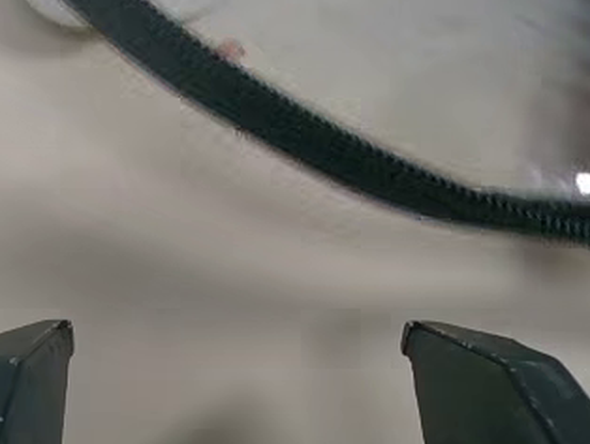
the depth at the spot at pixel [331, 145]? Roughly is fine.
4 in

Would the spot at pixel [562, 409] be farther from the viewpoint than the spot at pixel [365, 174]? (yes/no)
no

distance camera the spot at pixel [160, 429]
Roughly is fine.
4 in

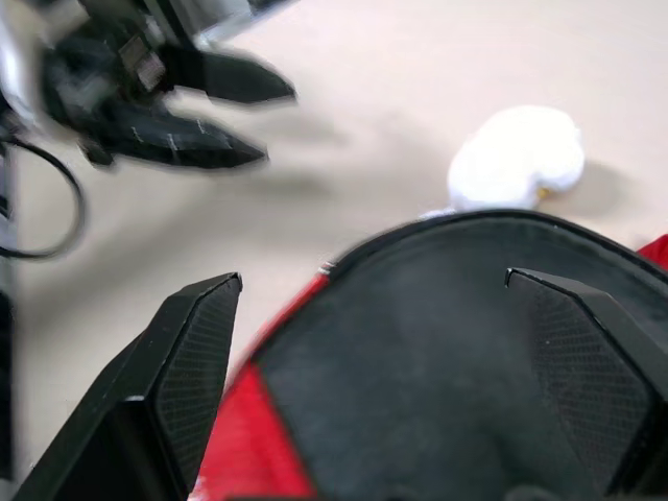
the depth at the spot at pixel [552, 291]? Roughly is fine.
3 in

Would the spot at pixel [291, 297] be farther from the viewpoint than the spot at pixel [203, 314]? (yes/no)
yes

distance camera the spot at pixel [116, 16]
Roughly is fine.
7 in

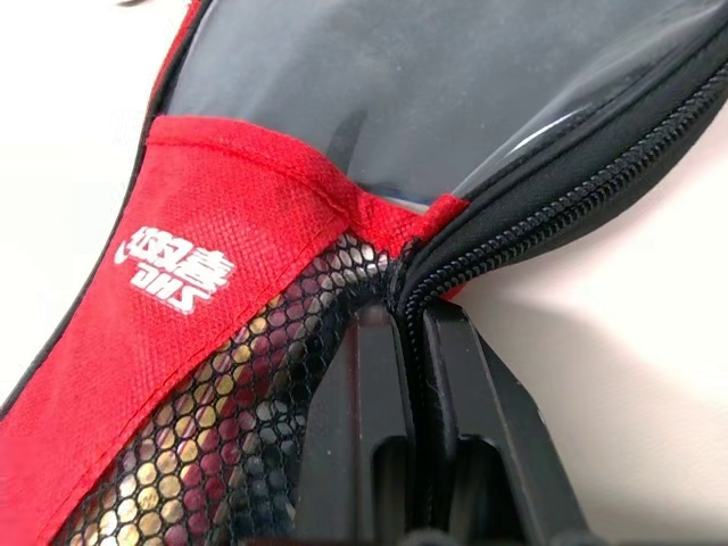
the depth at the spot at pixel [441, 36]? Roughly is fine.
4 in

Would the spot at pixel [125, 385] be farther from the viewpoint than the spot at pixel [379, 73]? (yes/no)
no

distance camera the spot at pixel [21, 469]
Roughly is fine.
4 in

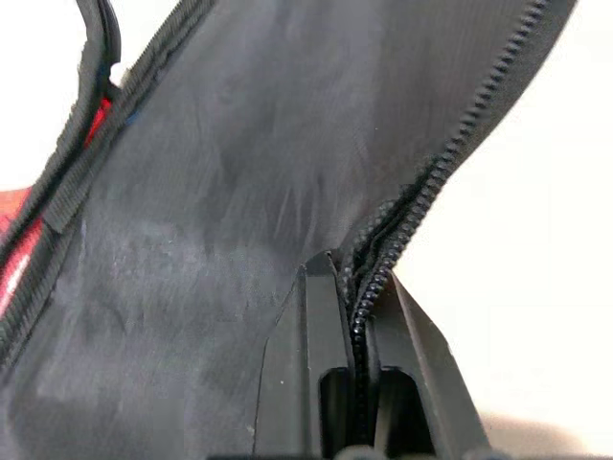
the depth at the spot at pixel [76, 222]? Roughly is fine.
5 in

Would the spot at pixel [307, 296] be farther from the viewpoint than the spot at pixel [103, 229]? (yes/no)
no

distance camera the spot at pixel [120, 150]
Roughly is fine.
5 in

